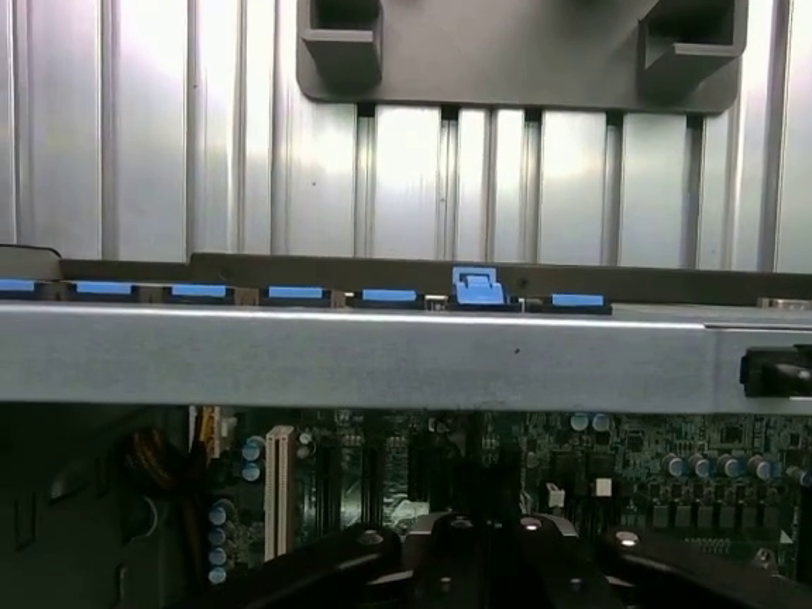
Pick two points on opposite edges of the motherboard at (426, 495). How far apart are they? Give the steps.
Actual size ≈ 27.3 cm
Opposite edges: (210, 495), (800, 495)
Apparent size = 800 - 210 = 590 px
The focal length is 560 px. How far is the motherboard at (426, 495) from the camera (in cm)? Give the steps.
Distance from the camera = focal length * actual size / apparent size = 560 * 27.3 / 590 = 25.9 cm
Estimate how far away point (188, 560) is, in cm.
24.2
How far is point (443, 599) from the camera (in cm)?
8.3
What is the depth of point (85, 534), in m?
0.172
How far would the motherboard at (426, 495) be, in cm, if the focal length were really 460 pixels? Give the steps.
Distance from the camera = focal length * actual size / apparent size = 460 * 27.3 / 590 = 21.3 cm
